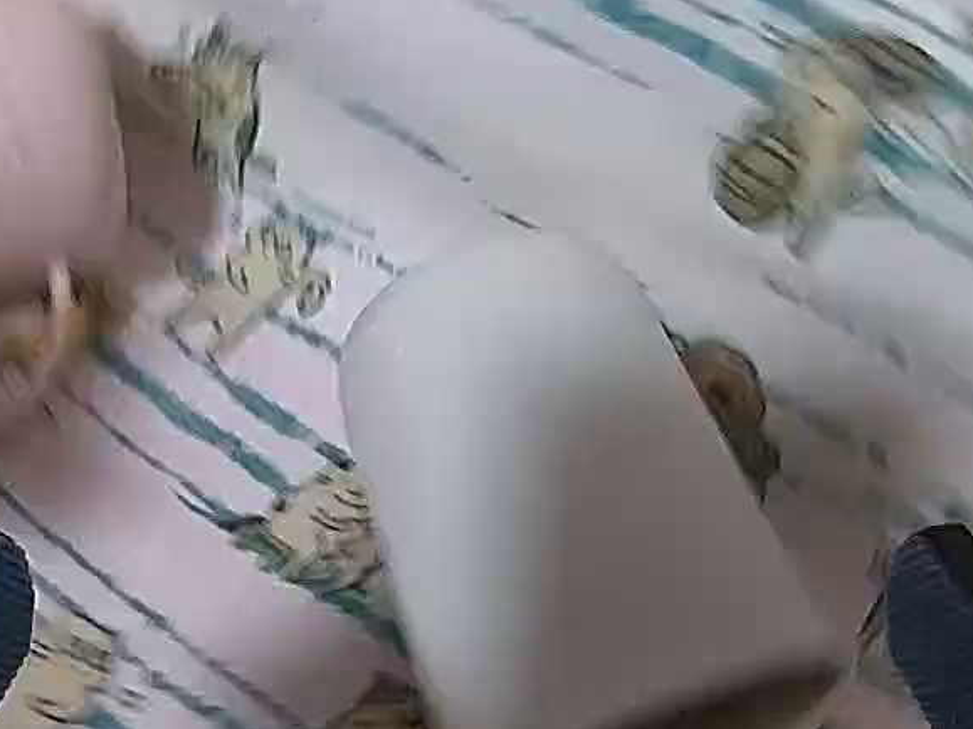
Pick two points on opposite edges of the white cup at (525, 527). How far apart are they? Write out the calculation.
True span ≈ 7.1 cm
Edges: (386, 566), (738, 470)
Span in pixels = sqrt((738 - 386)^2 + (566 - 470)^2) = 365 px
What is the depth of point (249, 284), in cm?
29.8
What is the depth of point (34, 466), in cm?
24.0
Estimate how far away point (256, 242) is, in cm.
30.4
